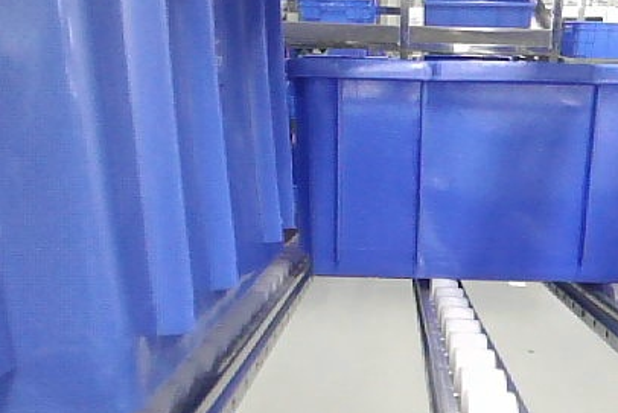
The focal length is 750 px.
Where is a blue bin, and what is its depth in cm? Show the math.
Position in the image: (443, 169)
Edges: (505, 278), (510, 63)
Size in pixels = sqrt((510 - 505)^2 + (278 - 63)^2) = 215 px
Real size: about 17.0 cm
Distance from the camera = focal length * real size / size in pixels = 750 * 17.0 / 215 = 59.3 cm
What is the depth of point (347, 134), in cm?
60.5
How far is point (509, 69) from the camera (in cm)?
58.0
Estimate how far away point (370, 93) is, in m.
0.593
